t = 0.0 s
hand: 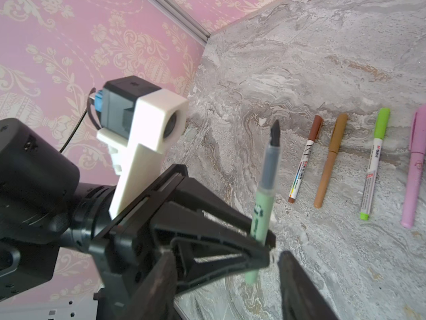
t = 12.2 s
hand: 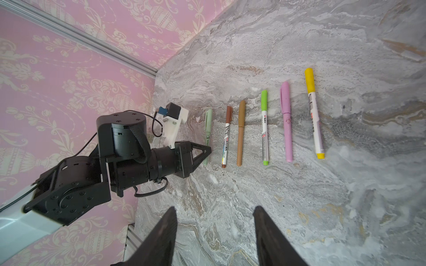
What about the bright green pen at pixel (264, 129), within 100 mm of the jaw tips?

No.

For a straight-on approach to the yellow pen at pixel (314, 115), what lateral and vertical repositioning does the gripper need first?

159 mm right, 0 mm up.

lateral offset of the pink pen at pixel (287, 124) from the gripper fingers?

130 mm right.

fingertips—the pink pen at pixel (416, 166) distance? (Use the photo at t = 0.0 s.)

About 273 mm.

